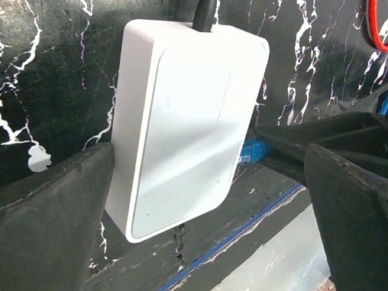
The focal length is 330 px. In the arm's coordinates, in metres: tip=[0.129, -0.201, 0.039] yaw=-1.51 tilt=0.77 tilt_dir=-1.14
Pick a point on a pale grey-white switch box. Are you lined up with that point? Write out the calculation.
Pale grey-white switch box: pixel (189, 123)
Spot straight below the gripper: (197, 142)
Error right in the image: about -0.004 m
Error up in the image: about 0.013 m
Image right, in the arm's axes = (cos(yaw), sin(yaw)) = (cos(-1.51), sin(-1.51)) = (0.061, -0.998)
Image up, in the arm's axes = (-sin(yaw), cos(yaw)) = (0.998, 0.061)
Move = error right * image right + error up * image up = -0.004 * (0.061, -0.998) + 0.013 * (0.998, 0.061) = (0.013, 0.005) m
New position = tip + move = (0.129, -0.201) + (0.013, 0.005) = (0.142, -0.196) m
Distance to move = sqrt(0.013^2 + 0.005^2) = 0.014 m
Lined up (within 0.02 m)? 0.014 < 0.02, so yes
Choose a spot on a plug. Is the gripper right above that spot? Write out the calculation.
Plug: pixel (252, 150)
Spot straight below the gripper: (197, 142)
Error right in the image: about 0.050 m
Error up in the image: about -0.041 m
Image right, in the arm's axes = (cos(yaw), sin(yaw)) = (cos(-1.51), sin(-1.51)) = (0.061, -0.998)
Image up, in the arm's axes = (-sin(yaw), cos(yaw)) = (0.998, 0.061)
Move = error right * image right + error up * image up = 0.050 * (0.061, -0.998) + (-0.041) * (0.998, 0.061) = (-0.038, -0.052) m
New position = tip + move = (0.129, -0.201) + (-0.038, -0.052) = (0.091, -0.253) m
Distance to move = sqrt((-0.038)^2 + (-0.052)^2) = 0.064 m
Lined up (within 0.02 m)? 0.064 >= 0.02, so no
